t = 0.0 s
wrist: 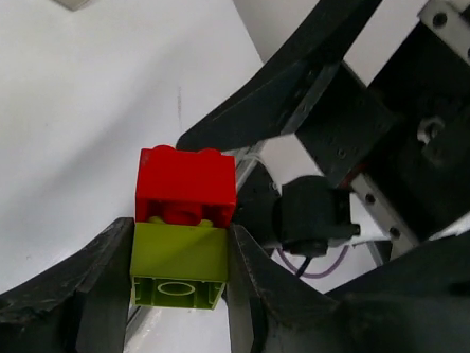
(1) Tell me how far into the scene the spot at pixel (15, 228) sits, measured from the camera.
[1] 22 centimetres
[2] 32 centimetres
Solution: [2] 32 centimetres
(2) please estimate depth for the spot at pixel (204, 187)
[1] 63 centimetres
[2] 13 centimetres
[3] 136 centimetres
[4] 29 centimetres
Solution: [2] 13 centimetres
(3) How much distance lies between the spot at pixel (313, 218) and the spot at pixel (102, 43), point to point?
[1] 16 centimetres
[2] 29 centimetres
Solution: [2] 29 centimetres
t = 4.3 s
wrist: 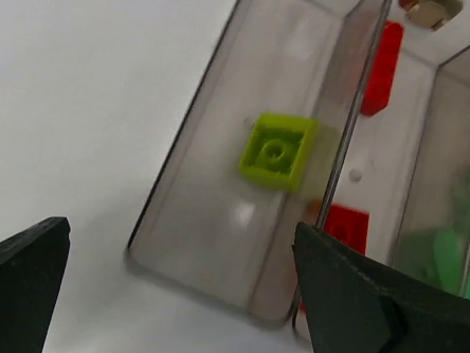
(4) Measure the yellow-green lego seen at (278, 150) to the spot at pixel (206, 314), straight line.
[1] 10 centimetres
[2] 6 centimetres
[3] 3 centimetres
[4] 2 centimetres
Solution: [1] 10 centimetres
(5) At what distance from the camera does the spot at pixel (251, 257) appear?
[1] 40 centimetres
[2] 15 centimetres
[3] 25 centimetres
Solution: [3] 25 centimetres
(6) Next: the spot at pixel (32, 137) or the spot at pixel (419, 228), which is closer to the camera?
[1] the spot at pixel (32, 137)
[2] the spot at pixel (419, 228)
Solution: [1] the spot at pixel (32, 137)
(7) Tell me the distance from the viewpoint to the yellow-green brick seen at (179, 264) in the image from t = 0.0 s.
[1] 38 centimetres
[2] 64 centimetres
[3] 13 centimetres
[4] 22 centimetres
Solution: [3] 13 centimetres
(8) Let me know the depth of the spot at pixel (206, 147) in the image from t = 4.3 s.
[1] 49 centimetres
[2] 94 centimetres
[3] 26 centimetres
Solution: [3] 26 centimetres
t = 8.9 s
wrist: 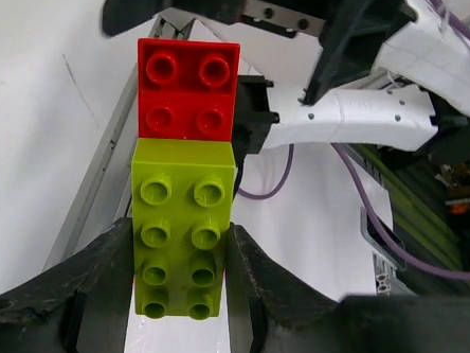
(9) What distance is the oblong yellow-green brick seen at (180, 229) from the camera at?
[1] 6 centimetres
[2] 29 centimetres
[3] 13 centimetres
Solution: [3] 13 centimetres
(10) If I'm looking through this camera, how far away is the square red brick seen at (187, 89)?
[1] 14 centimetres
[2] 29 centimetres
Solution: [1] 14 centimetres
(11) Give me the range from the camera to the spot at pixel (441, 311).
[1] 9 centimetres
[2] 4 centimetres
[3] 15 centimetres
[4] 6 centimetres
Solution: [2] 4 centimetres
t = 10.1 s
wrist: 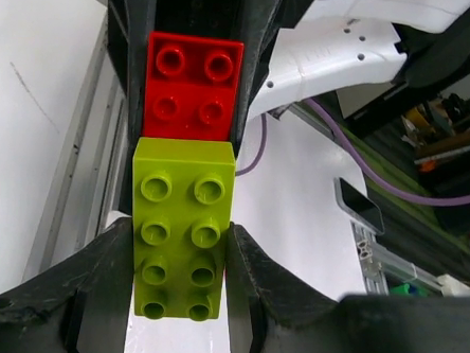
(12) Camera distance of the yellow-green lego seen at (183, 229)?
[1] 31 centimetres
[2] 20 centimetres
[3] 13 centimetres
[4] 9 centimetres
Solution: [3] 13 centimetres
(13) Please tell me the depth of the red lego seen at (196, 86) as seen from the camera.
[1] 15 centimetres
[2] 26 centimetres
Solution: [1] 15 centimetres
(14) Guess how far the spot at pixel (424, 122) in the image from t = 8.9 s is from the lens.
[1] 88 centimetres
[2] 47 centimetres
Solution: [2] 47 centimetres
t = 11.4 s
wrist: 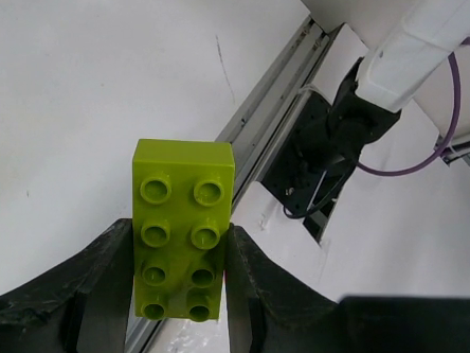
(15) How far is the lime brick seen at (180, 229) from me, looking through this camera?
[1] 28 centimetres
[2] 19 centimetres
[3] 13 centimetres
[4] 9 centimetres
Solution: [3] 13 centimetres
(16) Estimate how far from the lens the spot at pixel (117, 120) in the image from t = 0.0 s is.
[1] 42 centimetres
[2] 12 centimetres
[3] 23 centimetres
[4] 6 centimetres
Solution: [1] 42 centimetres
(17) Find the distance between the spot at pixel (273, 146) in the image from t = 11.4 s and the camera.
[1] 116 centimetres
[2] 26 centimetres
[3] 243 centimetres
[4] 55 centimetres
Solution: [4] 55 centimetres
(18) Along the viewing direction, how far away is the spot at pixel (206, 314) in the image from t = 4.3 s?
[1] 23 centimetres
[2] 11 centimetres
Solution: [1] 23 centimetres
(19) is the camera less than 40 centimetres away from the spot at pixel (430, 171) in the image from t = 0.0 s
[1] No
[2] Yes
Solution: [2] Yes
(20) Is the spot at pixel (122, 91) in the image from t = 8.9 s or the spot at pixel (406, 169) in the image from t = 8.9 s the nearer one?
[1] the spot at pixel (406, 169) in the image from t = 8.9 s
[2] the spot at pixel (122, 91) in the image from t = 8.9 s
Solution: [2] the spot at pixel (122, 91) in the image from t = 8.9 s
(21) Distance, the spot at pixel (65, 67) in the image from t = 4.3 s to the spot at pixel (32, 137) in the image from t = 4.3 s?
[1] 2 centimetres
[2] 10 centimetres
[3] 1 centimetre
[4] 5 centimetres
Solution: [4] 5 centimetres
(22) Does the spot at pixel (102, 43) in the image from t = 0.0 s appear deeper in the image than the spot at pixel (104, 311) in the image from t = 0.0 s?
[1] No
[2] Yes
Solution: [2] Yes
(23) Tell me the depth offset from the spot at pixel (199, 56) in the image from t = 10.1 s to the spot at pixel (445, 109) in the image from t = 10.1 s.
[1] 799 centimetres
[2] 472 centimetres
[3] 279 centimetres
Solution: [2] 472 centimetres
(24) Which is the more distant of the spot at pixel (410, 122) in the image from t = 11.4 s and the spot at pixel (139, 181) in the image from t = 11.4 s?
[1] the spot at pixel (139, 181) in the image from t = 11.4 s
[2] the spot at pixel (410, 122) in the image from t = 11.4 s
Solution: [2] the spot at pixel (410, 122) in the image from t = 11.4 s
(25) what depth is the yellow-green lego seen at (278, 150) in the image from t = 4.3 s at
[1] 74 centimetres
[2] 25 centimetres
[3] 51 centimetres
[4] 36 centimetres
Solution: [2] 25 centimetres
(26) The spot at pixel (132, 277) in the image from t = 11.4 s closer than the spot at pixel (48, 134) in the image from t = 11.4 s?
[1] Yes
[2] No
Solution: [1] Yes
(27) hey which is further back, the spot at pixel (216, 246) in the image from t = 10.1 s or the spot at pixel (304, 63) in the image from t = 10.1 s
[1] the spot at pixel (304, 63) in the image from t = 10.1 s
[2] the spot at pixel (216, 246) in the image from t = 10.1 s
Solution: [1] the spot at pixel (304, 63) in the image from t = 10.1 s
